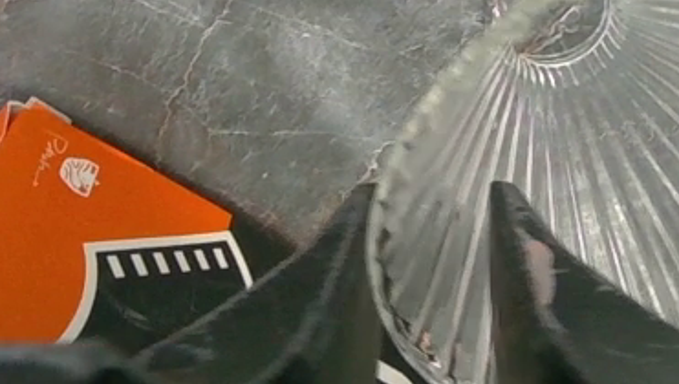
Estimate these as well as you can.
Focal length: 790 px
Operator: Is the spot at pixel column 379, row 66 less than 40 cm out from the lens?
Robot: Yes.
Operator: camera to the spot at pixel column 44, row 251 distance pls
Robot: 16.5 cm.
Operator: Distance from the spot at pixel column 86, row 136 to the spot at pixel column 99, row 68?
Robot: 1.6 cm.
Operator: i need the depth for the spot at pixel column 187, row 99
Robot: 19.1 cm.
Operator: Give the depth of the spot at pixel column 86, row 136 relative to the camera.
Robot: 19.1 cm.
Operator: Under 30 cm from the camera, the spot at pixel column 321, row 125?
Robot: Yes.
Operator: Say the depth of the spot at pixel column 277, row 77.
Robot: 18.8 cm.
